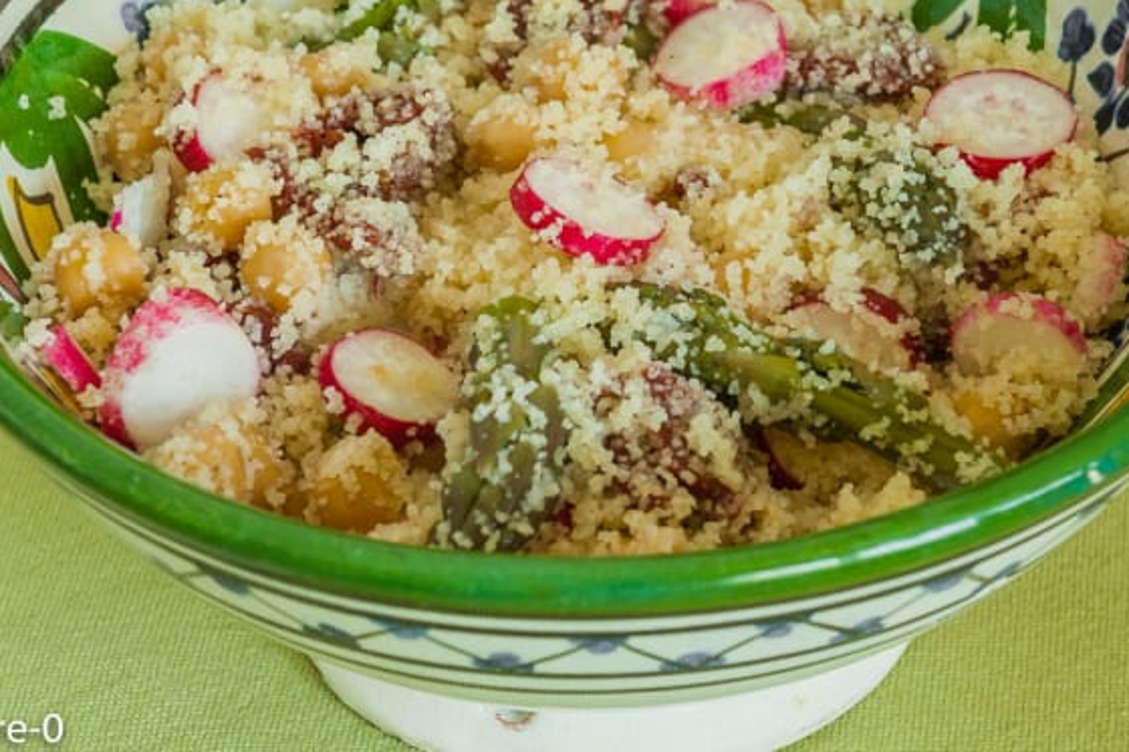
- the green asparagus spear @ (809,386) width: 1 centimeter
- the chickpea @ (226,460) grip opening: 1 centimeter
- depth reading for the chickpea @ (226,460): 32 centimeters
- the sliced radish @ (174,365) depth: 34 centimeters
